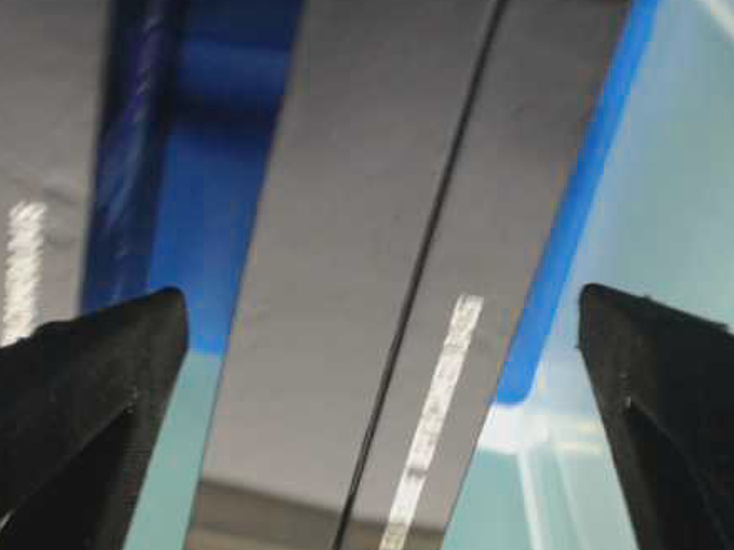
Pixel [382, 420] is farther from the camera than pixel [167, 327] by 2 inches.
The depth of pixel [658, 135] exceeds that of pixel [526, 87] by 3 inches.
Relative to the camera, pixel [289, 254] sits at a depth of 8 inches.
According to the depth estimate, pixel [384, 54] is 7 inches from the camera.
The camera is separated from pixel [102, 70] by 7 inches.
